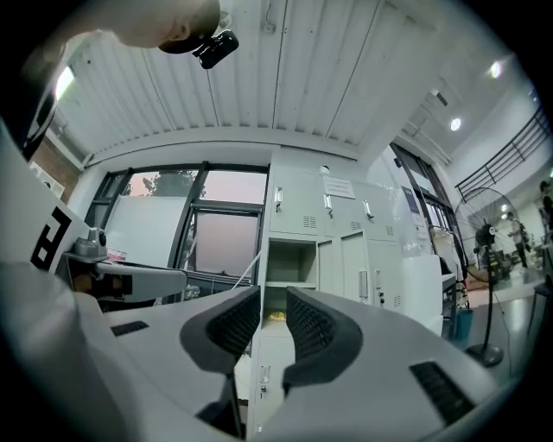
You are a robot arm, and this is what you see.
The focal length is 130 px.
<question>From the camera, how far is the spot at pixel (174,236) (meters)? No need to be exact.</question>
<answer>1.20 m.</answer>
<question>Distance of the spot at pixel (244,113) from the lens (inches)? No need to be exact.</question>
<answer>50 in.</answer>
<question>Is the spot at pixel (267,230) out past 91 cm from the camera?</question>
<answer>No.</answer>
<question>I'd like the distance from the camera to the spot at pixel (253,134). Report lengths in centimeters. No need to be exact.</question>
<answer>145 cm.</answer>
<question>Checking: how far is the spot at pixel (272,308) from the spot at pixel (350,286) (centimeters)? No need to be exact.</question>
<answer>68 cm.</answer>
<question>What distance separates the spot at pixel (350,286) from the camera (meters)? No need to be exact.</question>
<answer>0.42 m.</answer>
